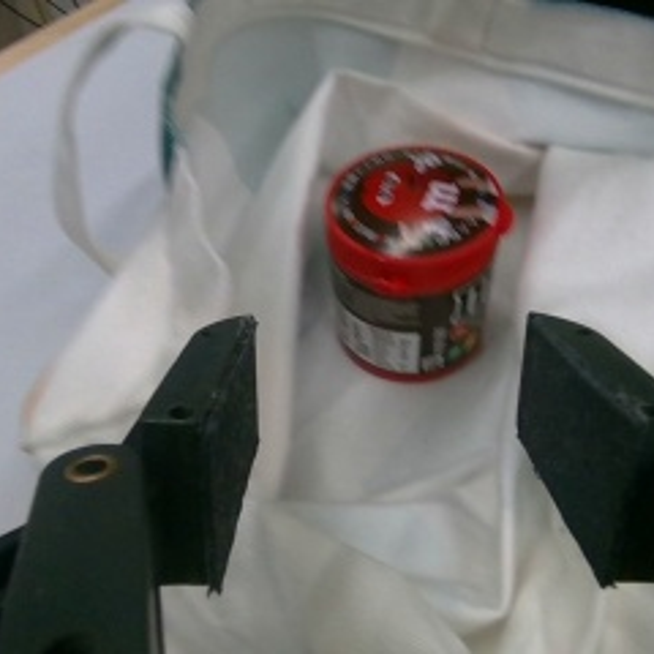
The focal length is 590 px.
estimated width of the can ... 55 mm
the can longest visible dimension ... 92 mm
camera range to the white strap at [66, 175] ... 355 mm
